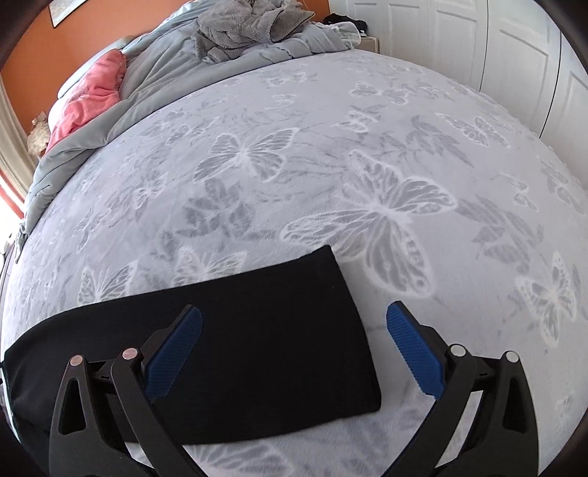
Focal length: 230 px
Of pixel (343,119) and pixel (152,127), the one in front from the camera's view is pixel (343,119).
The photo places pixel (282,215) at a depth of 20 centimeters.
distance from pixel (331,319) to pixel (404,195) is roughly 13 centimeters
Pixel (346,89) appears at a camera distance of 36 centimeters.
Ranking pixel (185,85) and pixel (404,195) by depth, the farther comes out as pixel (185,85).
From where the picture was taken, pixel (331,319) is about 13 centimeters away.
